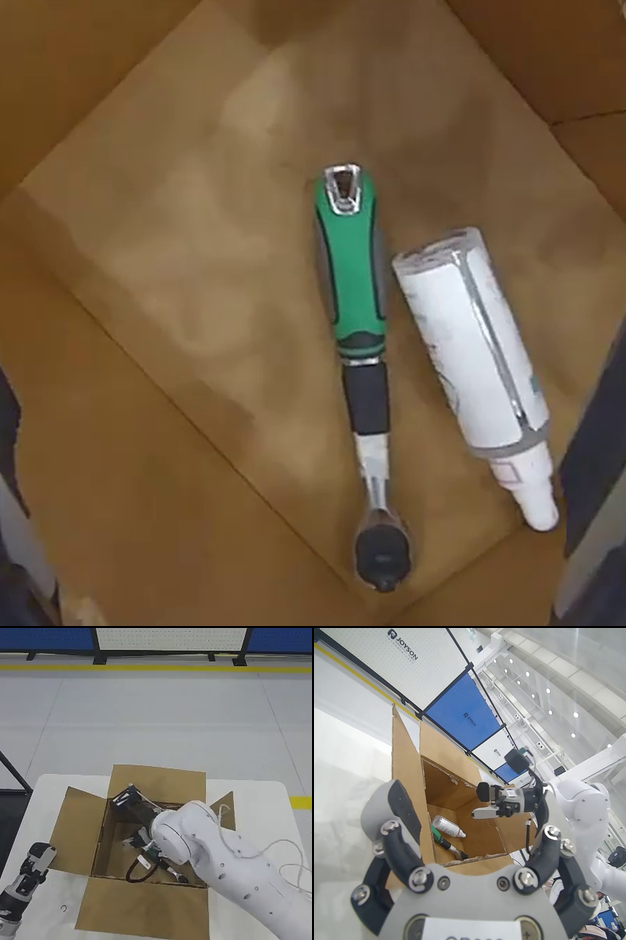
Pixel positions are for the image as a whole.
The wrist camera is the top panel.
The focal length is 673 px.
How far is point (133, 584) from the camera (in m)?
0.214
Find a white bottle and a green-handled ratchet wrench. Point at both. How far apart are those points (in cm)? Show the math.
White bottle: pixel (474, 360), depth ≈ 27.3 cm
Green-handled ratchet wrench: pixel (356, 303), depth ≈ 29.0 cm
Offset across the image ≈ 5.2 cm
Depth offset = 29.0 - 27.3 = 1.7 cm
Straight-line distance = √(offset across the image² + depth offset²) = √(5.2² + 1.7²) = 5.5 cm
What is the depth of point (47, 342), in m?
0.267
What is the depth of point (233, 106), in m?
0.300
